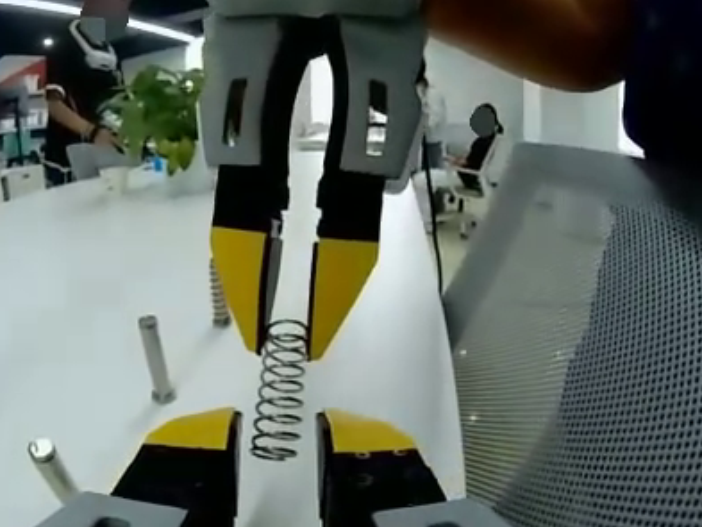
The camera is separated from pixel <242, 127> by 12.1 cm.
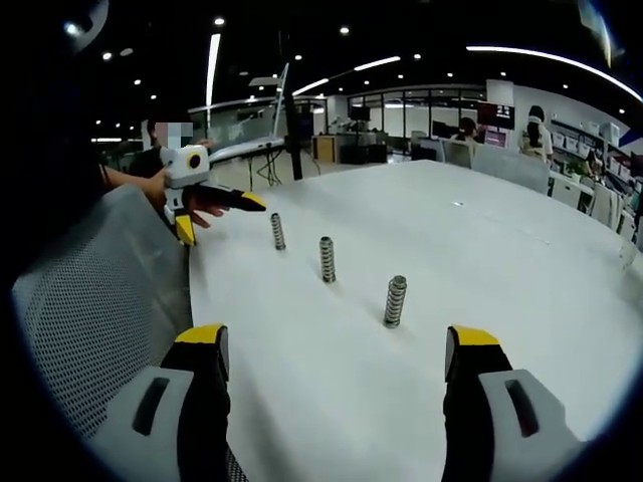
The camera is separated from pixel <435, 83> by 385.6 cm.
